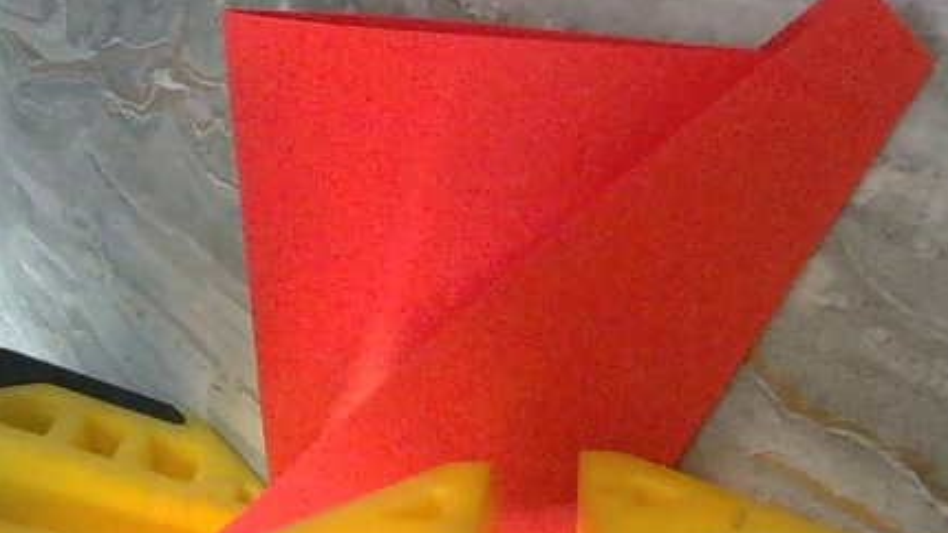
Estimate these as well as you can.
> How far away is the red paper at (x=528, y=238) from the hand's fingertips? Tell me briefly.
My estimate: 1.1 inches.
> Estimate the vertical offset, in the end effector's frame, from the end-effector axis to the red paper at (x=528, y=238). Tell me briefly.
Move the gripper 0.9 inches up.
